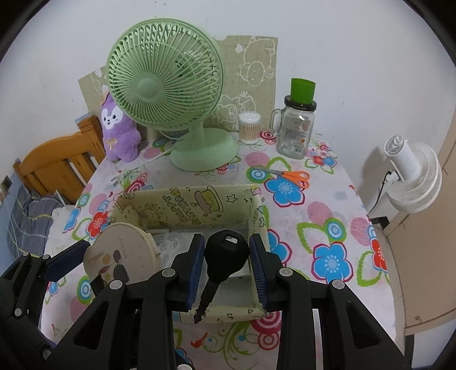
Edge to edge, how wide is the cotton swab jar (m)? Format: JSON
=> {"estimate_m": 0.053}
Depth reading at the cotton swab jar (m)? Format: JSON
=> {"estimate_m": 0.402}
What's the straight distance from the purple plush near (118, 128) over to the bin near (170, 242) (m)? Format: JSON
=> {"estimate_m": 0.347}
